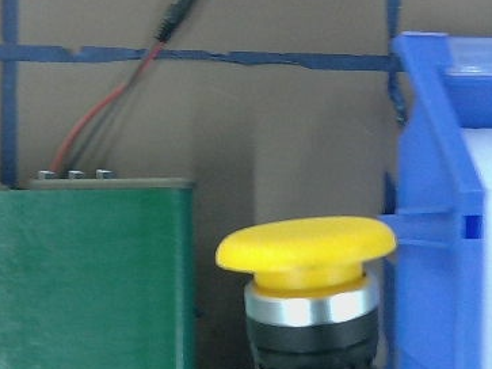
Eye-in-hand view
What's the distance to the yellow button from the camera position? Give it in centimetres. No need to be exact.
~13 cm
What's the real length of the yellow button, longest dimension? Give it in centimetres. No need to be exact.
~4 cm
